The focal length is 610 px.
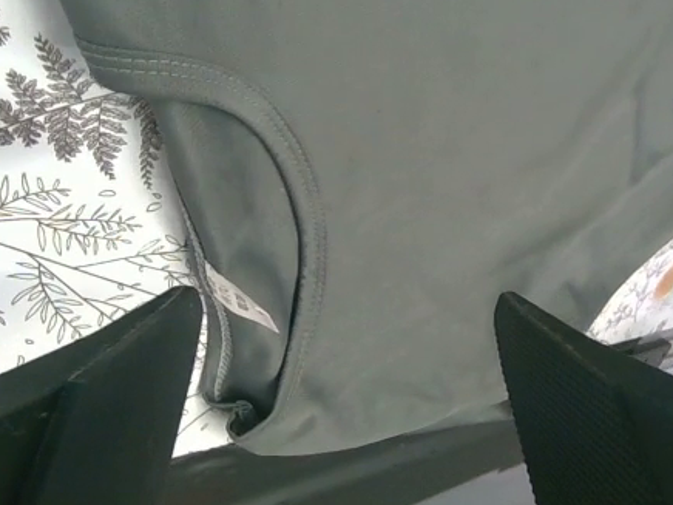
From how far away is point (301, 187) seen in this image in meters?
0.235

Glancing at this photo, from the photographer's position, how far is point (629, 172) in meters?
0.380

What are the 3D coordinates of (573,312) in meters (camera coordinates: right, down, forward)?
(0.175, 0.044, 0.446)

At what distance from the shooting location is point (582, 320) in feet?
1.522

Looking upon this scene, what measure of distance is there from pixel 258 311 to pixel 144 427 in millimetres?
146

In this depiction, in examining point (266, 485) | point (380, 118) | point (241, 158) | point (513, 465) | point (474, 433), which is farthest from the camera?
point (513, 465)

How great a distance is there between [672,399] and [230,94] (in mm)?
159

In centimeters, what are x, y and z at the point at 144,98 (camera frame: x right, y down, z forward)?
(-5.8, -4.7, 18.2)

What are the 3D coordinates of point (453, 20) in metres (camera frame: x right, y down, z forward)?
(0.046, -0.091, 0.232)

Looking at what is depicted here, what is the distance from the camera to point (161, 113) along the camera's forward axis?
7.38 inches

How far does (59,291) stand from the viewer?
202 millimetres

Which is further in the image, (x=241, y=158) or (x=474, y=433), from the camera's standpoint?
(x=474, y=433)

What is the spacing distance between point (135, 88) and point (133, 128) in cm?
1.3

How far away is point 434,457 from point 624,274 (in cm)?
20.2

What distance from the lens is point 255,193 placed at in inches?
8.85

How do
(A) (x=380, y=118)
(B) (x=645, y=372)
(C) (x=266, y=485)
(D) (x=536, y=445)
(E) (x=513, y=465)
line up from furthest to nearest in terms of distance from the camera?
1. (E) (x=513, y=465)
2. (C) (x=266, y=485)
3. (A) (x=380, y=118)
4. (D) (x=536, y=445)
5. (B) (x=645, y=372)

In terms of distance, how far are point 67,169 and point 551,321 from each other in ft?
0.470

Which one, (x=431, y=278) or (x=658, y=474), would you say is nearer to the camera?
(x=658, y=474)

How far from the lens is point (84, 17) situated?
0.160 meters

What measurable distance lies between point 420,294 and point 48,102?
20.7 cm

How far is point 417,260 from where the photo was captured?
0.996 feet

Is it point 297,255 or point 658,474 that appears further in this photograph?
point 297,255

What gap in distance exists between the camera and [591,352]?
0.099 m
